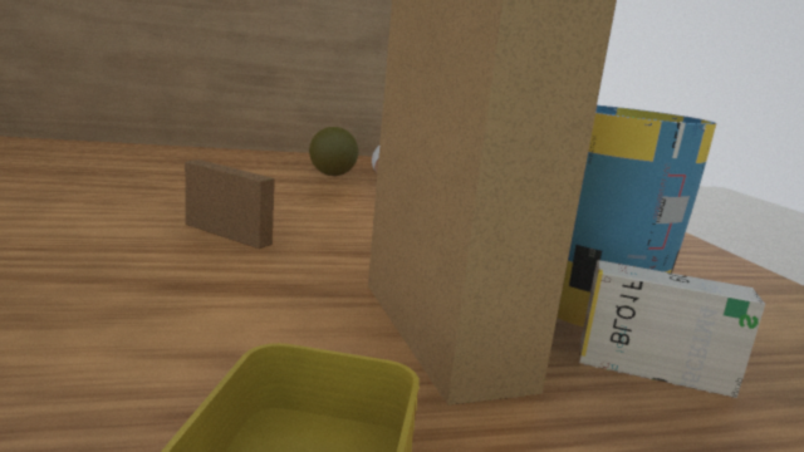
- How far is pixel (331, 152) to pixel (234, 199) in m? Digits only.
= 0.274
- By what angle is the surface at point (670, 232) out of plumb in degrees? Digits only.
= 4
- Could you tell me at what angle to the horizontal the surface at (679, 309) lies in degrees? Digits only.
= 90
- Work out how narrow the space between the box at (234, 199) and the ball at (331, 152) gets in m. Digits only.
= 0.241
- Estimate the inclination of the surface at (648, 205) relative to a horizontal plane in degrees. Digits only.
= 88
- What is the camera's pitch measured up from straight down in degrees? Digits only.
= 73
